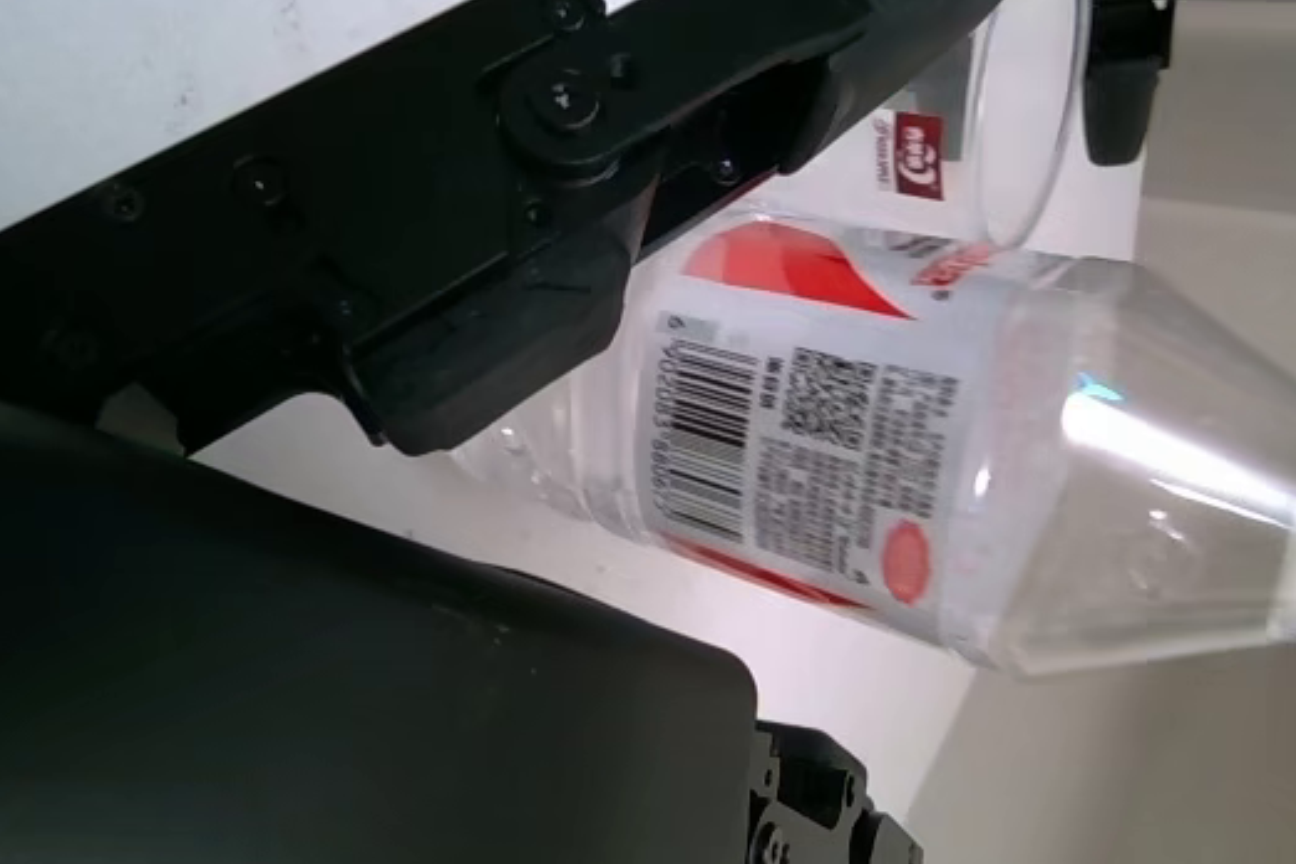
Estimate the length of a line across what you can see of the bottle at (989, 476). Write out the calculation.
True size ≈ 5.4 cm
Edge pixels: (964, 655), (1021, 252)
Size in pixels = √((1021 − 964)² + (655 − 252)²) = 407 px
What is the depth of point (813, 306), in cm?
12.8
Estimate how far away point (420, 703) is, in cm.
6.4
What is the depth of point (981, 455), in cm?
11.7
